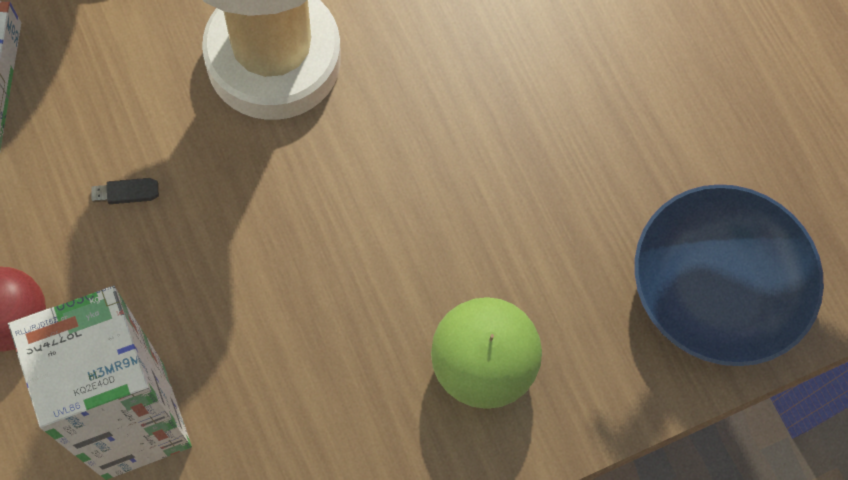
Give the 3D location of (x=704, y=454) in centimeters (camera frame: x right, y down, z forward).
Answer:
(38.3, 29.3, 174.0)

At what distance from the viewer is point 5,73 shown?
1.009m

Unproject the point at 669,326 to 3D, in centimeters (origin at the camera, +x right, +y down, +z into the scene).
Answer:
(18.6, 6.6, 96.5)

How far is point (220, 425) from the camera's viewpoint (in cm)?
94.2

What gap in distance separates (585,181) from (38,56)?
0.455 metres

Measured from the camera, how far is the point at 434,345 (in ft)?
3.016

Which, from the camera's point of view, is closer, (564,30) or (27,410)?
(27,410)

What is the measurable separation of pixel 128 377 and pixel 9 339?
0.207 m

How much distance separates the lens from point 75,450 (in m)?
0.816

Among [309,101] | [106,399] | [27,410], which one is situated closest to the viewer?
[106,399]

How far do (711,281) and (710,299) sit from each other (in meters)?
0.015

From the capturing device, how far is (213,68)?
3.283 feet

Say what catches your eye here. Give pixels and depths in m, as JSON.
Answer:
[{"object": "bowl", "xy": [729, 275], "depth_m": 0.993}, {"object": "box", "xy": [99, 384], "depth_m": 0.749}]

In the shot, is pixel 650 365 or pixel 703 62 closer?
pixel 650 365

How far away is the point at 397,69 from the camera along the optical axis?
1045 mm

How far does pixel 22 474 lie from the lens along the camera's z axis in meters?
0.925

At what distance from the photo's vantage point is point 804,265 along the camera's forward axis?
0.976 meters

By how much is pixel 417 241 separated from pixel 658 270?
7.41 inches
